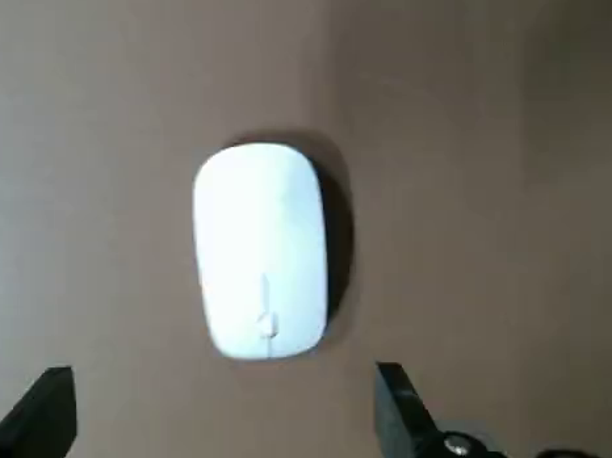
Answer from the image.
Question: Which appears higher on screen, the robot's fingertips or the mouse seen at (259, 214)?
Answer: the mouse seen at (259, 214)

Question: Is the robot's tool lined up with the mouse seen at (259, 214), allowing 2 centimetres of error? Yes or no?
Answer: no

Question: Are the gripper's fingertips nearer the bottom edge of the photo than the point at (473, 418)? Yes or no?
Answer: no

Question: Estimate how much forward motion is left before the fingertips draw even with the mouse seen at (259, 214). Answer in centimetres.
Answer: 7.9

